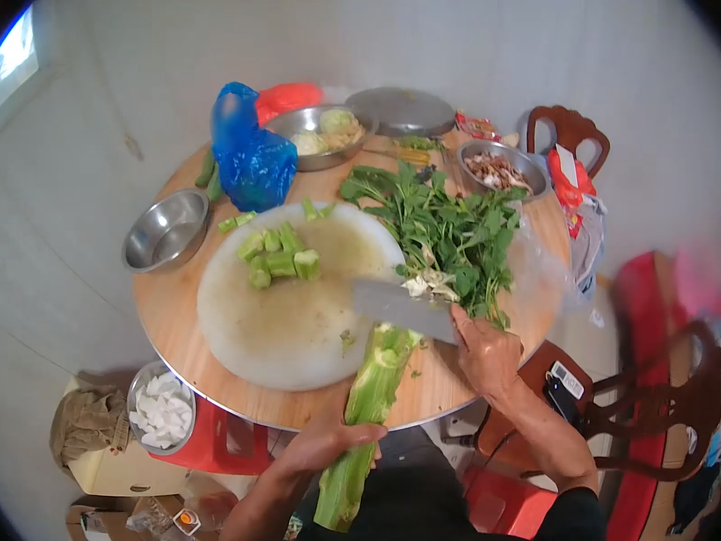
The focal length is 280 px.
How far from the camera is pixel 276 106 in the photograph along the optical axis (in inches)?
34.79

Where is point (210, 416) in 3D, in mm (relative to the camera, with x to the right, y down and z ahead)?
(-422, 409, 616)

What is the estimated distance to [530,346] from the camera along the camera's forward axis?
0.449 metres

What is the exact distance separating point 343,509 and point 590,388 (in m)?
0.896

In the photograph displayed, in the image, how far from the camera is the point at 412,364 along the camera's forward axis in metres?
0.439

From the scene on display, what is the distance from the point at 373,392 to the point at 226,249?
0.451 metres

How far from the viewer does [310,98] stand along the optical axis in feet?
3.071

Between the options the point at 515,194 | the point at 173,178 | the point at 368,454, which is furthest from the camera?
the point at 173,178

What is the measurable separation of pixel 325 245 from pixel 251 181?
22.4 centimetres

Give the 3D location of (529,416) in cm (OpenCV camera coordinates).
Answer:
(23.9, 20.5, 29.8)

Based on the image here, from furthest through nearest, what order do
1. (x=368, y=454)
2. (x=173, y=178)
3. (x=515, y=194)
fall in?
1. (x=173, y=178)
2. (x=515, y=194)
3. (x=368, y=454)

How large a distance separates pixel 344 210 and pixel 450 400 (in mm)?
437

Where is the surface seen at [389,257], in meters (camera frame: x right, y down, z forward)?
(0.056, -0.025, 0.534)

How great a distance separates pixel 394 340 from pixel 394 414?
14.6 cm

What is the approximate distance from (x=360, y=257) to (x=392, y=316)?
0.217 m

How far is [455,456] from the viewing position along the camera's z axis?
87.9 centimetres

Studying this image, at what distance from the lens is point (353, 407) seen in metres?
0.299

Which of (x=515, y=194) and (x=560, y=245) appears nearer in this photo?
(x=515, y=194)

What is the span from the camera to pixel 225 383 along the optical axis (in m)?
0.421

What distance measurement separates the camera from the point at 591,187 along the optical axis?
0.806m

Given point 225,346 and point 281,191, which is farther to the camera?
point 281,191

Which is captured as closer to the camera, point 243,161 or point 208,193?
point 243,161

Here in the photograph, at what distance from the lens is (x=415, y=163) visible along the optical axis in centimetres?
74.9
